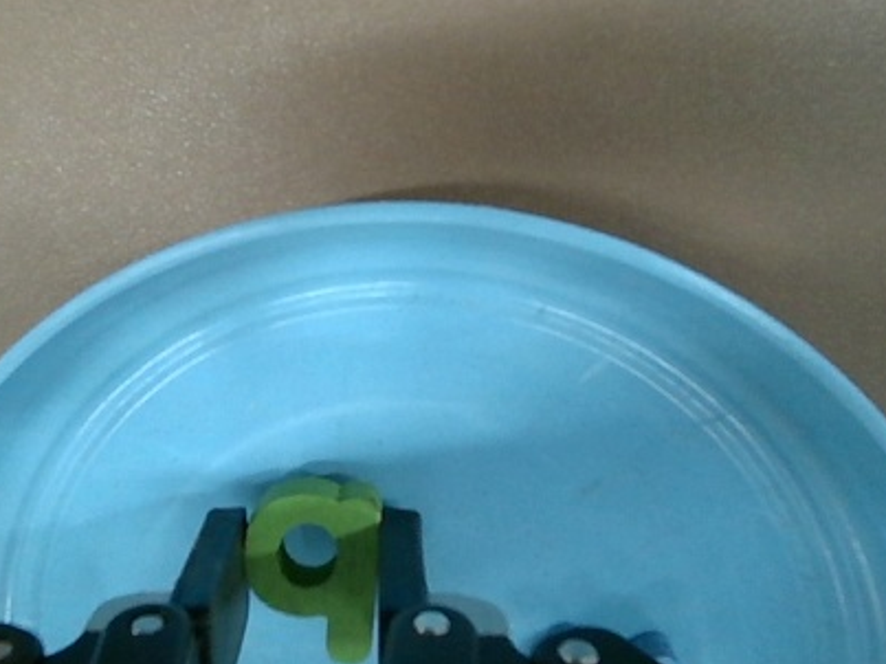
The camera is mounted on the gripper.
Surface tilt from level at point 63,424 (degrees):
33°
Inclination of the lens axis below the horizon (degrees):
76°
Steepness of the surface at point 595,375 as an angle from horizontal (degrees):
13°
